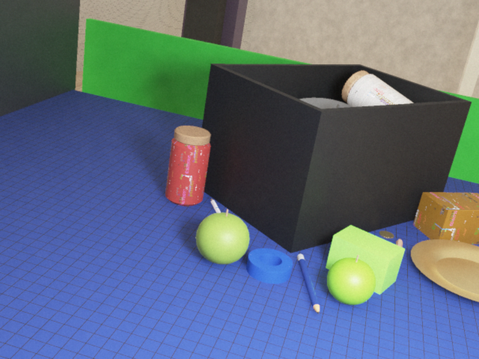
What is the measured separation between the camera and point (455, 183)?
1289 mm

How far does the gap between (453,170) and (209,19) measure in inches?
74.63

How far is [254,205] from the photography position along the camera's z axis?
92.7 cm

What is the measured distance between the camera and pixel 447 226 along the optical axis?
38.19 inches

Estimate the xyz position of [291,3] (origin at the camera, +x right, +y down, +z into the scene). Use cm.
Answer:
(45.6, -154.4, 514.0)

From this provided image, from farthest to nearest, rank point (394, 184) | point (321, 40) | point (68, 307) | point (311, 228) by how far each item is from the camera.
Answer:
point (321, 40) → point (394, 184) → point (311, 228) → point (68, 307)

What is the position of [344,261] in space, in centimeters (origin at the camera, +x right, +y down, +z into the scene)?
(13.6, 10.6, 75.9)

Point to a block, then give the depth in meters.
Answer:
[369, 252], 0.801 meters

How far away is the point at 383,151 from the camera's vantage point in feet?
3.01

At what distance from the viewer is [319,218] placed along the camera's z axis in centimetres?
88.3

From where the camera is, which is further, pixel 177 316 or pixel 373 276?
pixel 373 276

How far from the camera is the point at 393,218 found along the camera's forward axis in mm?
1016

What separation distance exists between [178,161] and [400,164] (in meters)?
0.36

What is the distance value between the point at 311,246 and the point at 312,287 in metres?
0.13

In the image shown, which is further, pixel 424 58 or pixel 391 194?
pixel 424 58

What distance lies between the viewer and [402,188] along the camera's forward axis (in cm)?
99.6

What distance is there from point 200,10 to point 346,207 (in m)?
2.29

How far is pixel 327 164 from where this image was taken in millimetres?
844
